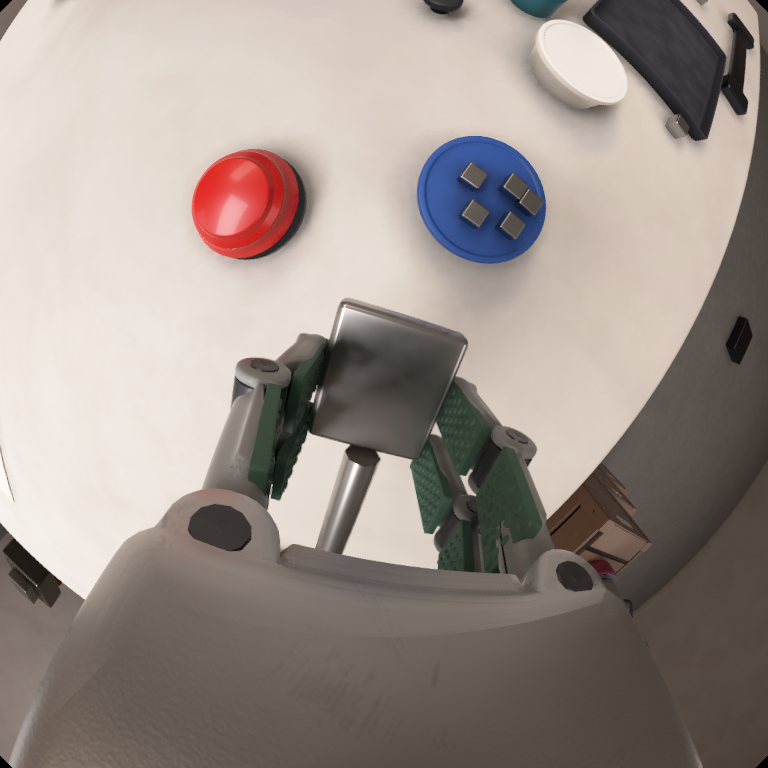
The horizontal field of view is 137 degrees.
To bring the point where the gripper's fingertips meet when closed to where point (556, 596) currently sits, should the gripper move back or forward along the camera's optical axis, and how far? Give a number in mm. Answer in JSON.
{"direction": "back", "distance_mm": 92}

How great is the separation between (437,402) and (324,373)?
47 mm

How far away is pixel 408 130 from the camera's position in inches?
9.49

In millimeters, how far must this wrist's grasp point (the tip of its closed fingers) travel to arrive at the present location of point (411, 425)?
17

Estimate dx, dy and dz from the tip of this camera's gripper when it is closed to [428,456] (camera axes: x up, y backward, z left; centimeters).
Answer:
(-1.4, -0.7, -2.3)

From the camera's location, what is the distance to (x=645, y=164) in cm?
23.8

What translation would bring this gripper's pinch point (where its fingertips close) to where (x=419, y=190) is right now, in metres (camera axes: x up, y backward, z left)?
(0.170, -0.095, -0.032)

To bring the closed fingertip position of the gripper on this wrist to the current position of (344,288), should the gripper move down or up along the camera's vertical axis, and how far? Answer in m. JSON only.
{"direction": "up", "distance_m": 0.109}

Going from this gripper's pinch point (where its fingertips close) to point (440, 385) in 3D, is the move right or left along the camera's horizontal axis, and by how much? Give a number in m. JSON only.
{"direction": "right", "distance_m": 0.027}

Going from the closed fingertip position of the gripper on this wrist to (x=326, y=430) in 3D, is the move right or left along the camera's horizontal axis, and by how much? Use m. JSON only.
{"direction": "left", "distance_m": 0.020}

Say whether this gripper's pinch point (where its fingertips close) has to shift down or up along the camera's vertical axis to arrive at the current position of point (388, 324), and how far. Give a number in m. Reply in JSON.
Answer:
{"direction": "up", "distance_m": 0.039}

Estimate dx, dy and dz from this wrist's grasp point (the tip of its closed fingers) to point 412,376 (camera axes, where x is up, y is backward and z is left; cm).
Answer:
(2.0, 0.4, -1.5)

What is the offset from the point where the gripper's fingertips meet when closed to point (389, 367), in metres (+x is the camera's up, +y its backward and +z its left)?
(0.023, 0.005, -0.006)

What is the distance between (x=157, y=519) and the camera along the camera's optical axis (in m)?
0.412

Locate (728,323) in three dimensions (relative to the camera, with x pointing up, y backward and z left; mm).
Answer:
(383, -1166, -2179)

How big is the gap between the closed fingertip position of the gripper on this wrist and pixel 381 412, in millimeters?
7

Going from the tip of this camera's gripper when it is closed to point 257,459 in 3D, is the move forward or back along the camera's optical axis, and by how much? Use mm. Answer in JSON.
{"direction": "back", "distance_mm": 78}

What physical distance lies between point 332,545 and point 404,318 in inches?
4.61

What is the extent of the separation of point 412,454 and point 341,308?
70 mm

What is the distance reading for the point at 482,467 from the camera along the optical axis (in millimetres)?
95
